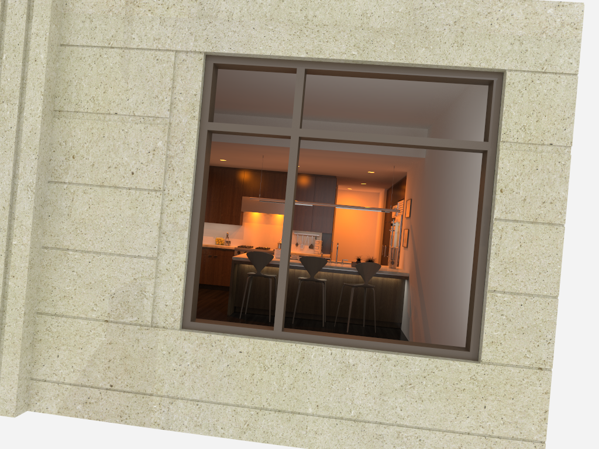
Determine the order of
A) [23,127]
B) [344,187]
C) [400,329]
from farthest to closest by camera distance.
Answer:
[344,187]
[400,329]
[23,127]

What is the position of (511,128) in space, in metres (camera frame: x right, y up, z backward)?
(1.58, 0.71, -3.85)

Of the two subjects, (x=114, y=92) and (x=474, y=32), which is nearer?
(x=474, y=32)

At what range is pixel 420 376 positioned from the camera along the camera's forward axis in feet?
12.8

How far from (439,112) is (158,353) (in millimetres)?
4269

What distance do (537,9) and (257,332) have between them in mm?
3233

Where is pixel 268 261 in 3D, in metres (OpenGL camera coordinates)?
(-0.47, -0.55, -7.78)

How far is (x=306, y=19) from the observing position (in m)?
3.99

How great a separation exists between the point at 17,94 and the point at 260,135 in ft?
6.33

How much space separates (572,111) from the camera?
150 inches

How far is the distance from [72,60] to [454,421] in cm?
411

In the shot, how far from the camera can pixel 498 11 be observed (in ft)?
12.7

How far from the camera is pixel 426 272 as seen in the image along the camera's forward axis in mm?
6401

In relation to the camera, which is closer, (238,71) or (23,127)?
(23,127)

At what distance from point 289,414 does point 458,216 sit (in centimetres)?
244

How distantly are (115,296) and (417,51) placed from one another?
9.91 feet

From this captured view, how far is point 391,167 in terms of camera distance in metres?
8.69

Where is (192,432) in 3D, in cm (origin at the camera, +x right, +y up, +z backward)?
(-83, -162, -405)

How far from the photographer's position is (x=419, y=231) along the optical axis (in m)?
7.21

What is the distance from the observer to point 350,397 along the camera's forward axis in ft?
12.9

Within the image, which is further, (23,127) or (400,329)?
(400,329)

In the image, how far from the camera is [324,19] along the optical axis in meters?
3.98

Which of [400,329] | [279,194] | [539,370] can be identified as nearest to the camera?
[539,370]
